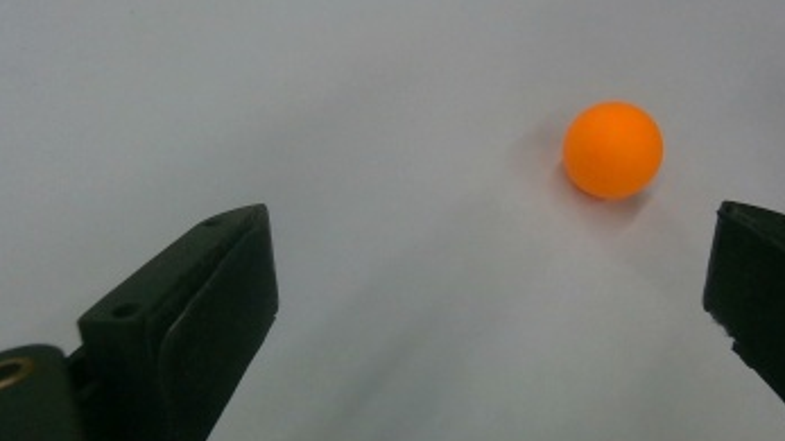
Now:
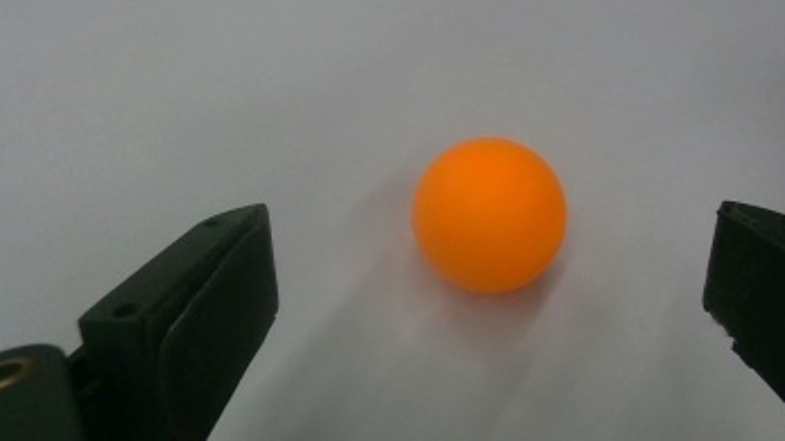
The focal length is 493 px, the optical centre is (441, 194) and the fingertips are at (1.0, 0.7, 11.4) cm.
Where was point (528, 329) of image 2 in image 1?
[621, 233]
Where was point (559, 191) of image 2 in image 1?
[660, 141]
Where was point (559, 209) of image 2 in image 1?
[658, 153]
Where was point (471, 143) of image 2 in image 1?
[604, 107]
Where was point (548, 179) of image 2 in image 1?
[653, 134]
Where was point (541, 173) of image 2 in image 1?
[649, 129]
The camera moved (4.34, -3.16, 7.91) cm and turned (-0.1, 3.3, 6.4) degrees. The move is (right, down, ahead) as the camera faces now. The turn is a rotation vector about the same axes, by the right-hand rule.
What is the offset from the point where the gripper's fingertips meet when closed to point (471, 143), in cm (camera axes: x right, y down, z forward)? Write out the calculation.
Match in image 1: (604, 107)
Lens distortion: small
Corrected for the turn = (604, 107) rotated by (0.1, -3.3, -6.4) degrees = (563, 92)
Disparity in x = 563 - 471 = 92 px
Pixels from centre = 563 - 441 = 122 px
Depth = (focal length * move right - pixels from centre * move ahead) / disparity = (493 * 4.34 - 122 * 7.91) / 92 = (2139.62 - 965.02) / 92 = 1174.6 / 92 = 12.8 cm
Right of the camera = (x - centre x) * depth / focal length = (471 - 441) * 12.8 / 493 = 0.8 cm
Down from the camera = (y - centre y) * depth / focal length = (143 - 194) * 12.8 / 493 = -1.3 cm
From the fingertips = (right, down, depth) - fingertips = (0.8, -1.3, 12.8) - (1.0, 0.7, 11.4) = (-0.2, -2.0, 1.4) cm
Between the fingers? no
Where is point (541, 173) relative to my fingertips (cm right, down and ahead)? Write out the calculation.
Match in image 1: (649, 129)
Lens distortion: small
Corrected for the turn = (649, 129) rotated by (0.1, -3.3, -6.4) degrees = (608, 109)
Disparity in x = 608 - 541 = 67 px
Pixels from centre = 608 - 441 = 167 px
Depth = (focal length * move right - pixels from centre * move ahead) / disparity = (493 * 4.34 - 167 * 7.91) / 67 = (2139.62 - 1320.97) / 67 = 818.65 / 67 = 12.2 cm
Right of the camera = (x - centre x) * depth / focal length = (541 - 441) * 12.2 / 493 = 2.5 cm
Down from the camera = (y - centre y) * depth / focal length = (173 - 194) * 12.2 / 493 = -0.5 cm
From the fingertips = (right, down, depth) - fingertips = (2.5, -0.5, 12.2) - (1.0, 0.7, 11.4) = (1.5, -1.2, 0.8) cm
Between the fingers? maybe
